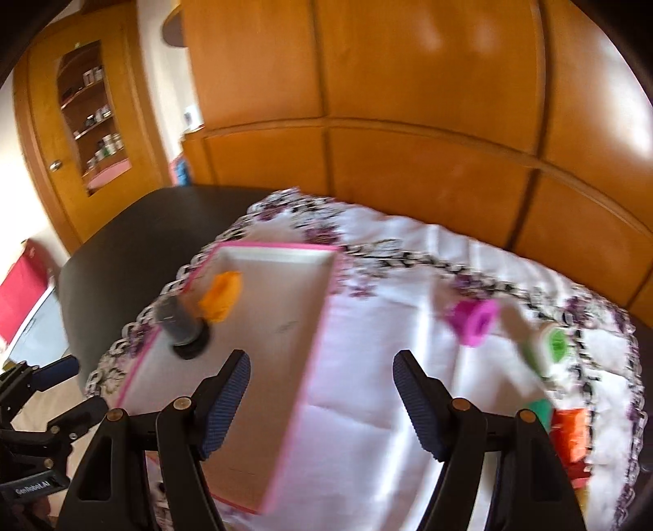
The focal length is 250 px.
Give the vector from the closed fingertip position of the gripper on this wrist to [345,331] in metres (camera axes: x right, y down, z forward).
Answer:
(0.025, 0.013, 0.137)

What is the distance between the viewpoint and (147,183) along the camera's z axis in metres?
1.483

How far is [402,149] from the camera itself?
373mm

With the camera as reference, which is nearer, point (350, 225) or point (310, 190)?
point (350, 225)

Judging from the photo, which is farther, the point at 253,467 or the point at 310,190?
the point at 310,190

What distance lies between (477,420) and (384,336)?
19.8cm

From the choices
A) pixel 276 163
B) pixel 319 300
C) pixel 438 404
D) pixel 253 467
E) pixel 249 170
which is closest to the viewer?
pixel 438 404

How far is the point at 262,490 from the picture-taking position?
0.509 feet

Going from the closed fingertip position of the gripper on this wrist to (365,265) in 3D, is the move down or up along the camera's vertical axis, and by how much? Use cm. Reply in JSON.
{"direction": "up", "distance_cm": 6.3}

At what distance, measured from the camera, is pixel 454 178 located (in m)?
0.358

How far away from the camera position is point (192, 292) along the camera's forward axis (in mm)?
309

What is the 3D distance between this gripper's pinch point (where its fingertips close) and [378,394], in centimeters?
12.1

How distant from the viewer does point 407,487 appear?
15.1 cm

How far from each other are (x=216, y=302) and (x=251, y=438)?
159 millimetres

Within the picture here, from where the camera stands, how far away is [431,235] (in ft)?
1.226

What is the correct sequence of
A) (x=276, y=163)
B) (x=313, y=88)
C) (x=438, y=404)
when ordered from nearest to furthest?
1. (x=438, y=404)
2. (x=313, y=88)
3. (x=276, y=163)

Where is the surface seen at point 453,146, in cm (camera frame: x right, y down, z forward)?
(21.6, -22.7, 32.1)

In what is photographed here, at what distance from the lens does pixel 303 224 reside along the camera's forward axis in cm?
41.8

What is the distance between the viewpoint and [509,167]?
0.942 feet

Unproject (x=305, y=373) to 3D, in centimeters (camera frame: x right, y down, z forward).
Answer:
(-1.5, 8.5, 23.1)

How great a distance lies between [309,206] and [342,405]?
0.358 m

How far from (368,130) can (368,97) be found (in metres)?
0.063

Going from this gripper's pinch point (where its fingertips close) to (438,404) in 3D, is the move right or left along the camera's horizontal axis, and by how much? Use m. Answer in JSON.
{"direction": "right", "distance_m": 0.040}

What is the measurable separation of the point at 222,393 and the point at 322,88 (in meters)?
0.483

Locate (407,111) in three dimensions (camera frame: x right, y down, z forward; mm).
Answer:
(140, -283, 319)

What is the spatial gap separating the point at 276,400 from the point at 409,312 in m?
0.174
